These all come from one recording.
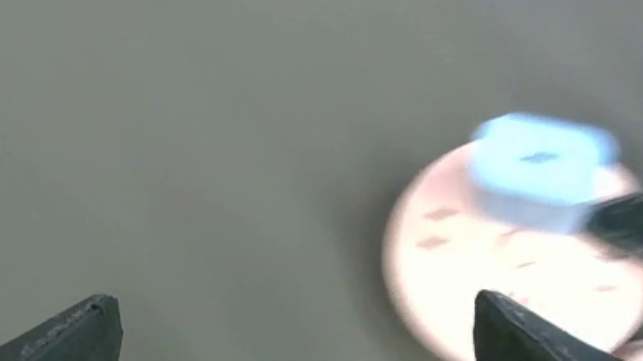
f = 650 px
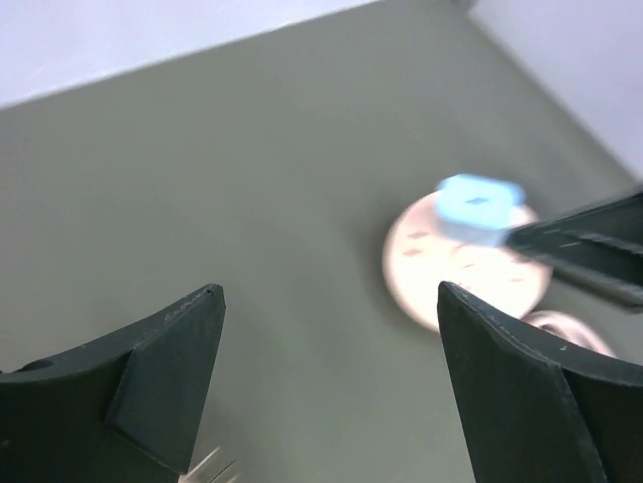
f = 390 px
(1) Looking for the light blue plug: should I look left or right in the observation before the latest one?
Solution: right
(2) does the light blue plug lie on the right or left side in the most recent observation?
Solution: right
